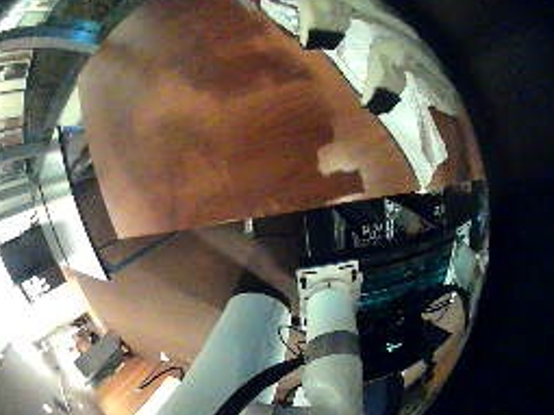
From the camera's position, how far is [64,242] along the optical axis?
0.405 meters

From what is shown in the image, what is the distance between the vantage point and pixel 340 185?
251mm

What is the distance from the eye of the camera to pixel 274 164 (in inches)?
9.79

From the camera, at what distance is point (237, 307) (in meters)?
0.956

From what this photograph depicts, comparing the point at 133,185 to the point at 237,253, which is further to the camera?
the point at 237,253

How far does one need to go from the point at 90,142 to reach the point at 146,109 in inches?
10.52

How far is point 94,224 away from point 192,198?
1992mm

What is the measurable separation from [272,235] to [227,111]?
90.9 cm

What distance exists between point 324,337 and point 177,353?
3214 millimetres

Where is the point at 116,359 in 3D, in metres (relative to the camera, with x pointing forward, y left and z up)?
(1.739, 3.871, -4.470)

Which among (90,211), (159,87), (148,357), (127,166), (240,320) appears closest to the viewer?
(159,87)

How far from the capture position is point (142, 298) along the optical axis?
1.476m

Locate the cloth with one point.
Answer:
(407, 120)

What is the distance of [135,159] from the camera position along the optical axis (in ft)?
0.827

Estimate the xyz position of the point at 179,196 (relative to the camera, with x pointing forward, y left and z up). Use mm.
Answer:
(269, 179, 25)

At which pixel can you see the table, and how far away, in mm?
(222, 109), 229 mm

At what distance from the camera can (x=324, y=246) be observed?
2.519 feet

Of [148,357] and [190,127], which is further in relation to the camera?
[148,357]

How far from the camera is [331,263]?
333mm
